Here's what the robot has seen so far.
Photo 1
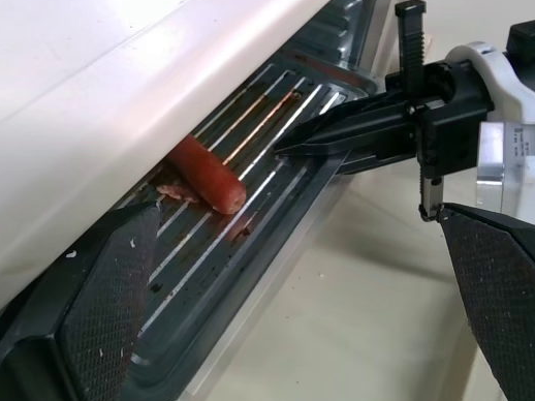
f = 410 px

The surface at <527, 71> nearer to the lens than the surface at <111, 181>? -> no
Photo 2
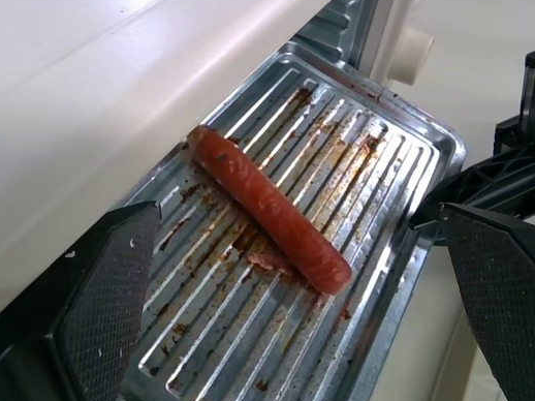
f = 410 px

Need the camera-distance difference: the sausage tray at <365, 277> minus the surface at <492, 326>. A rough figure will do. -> It's 5 inches farther away.
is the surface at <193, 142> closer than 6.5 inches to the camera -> no
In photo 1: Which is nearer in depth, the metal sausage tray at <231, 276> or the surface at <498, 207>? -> The surface at <498, 207>, I think.
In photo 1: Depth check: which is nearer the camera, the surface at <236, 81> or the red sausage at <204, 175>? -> The surface at <236, 81> is in front.
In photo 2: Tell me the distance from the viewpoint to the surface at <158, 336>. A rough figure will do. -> That's 7 inches.
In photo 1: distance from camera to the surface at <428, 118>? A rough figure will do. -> That's 7 inches.
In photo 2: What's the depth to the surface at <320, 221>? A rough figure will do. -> Close to 9 inches.
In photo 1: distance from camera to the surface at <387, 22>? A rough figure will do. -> The surface at <387, 22> sits about 10 inches away.
